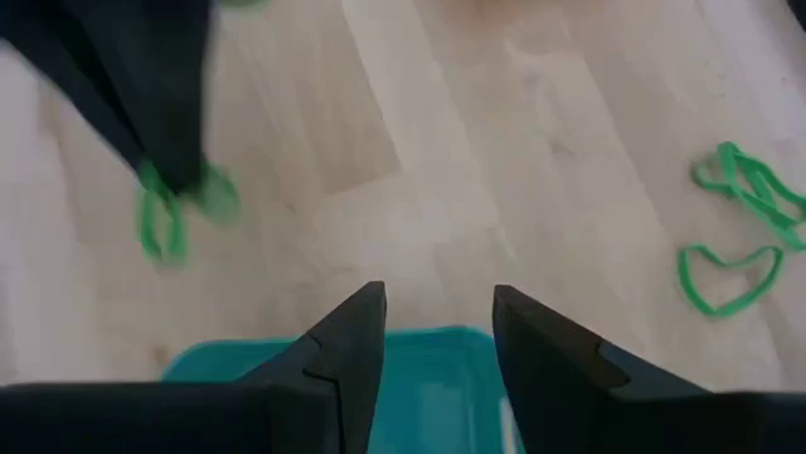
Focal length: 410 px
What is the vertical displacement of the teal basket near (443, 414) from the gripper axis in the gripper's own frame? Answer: That's 11.4cm down, gripper frame.
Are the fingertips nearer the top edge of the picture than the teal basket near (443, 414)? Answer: Yes.
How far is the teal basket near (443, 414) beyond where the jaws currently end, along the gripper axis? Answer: Around 7.3cm forward.
